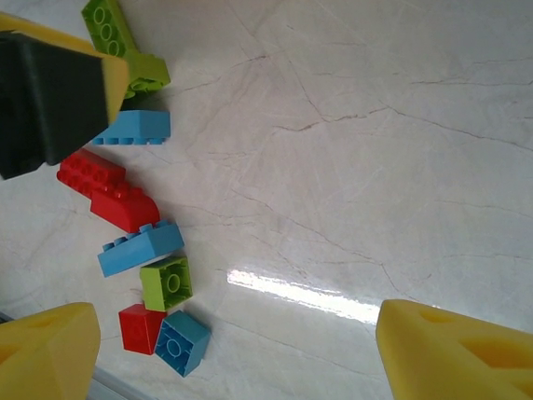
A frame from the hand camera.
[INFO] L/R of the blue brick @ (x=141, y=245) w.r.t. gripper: Left.
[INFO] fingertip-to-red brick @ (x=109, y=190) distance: 217 mm.
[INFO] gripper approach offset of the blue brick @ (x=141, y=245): 147 mm.
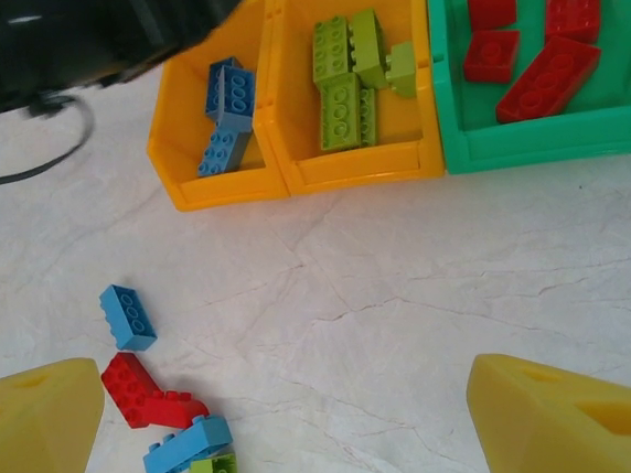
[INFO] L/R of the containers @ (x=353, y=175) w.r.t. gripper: Right.
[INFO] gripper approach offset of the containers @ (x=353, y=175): 238 mm.
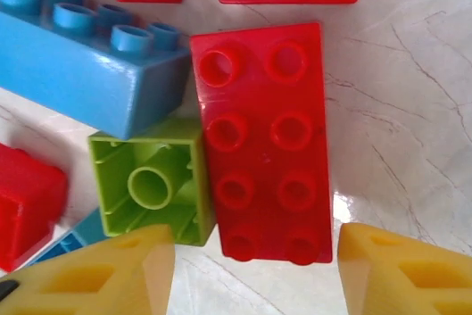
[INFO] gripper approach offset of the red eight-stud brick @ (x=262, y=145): 8 mm.
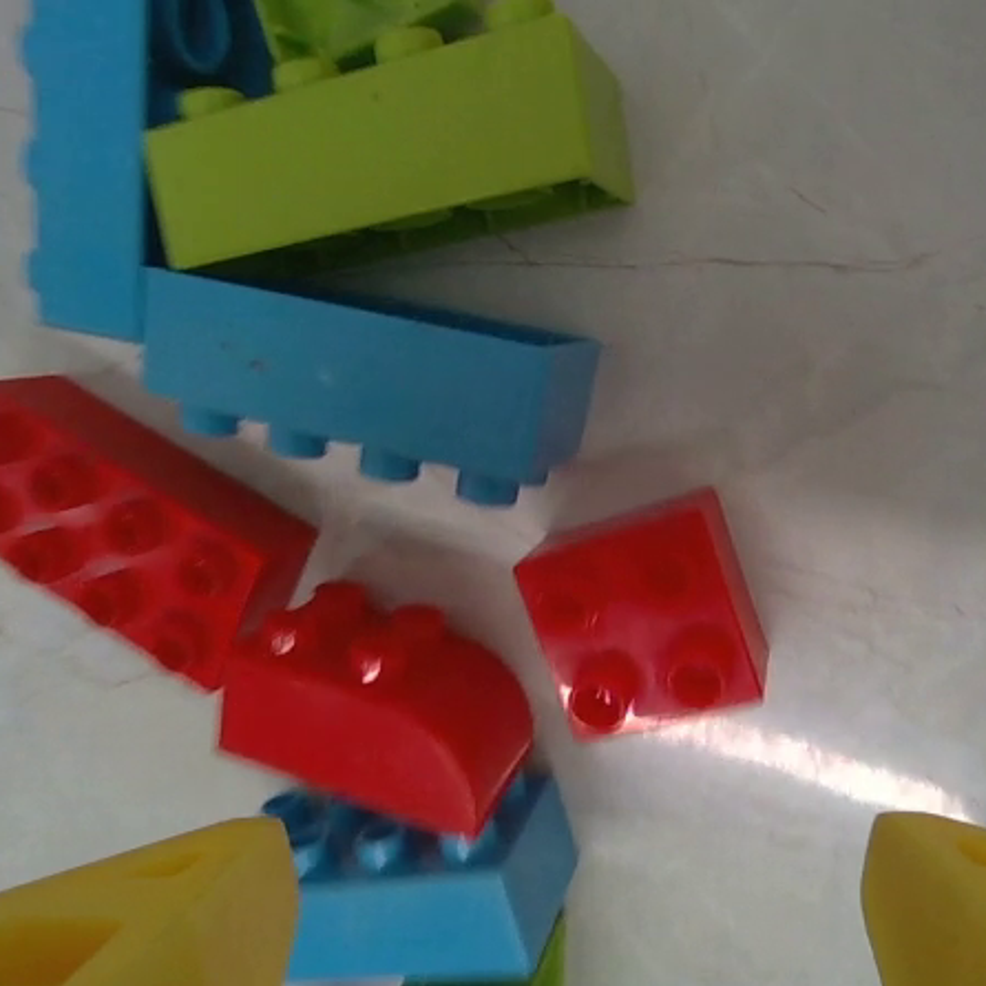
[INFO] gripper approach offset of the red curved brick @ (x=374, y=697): 43 mm.
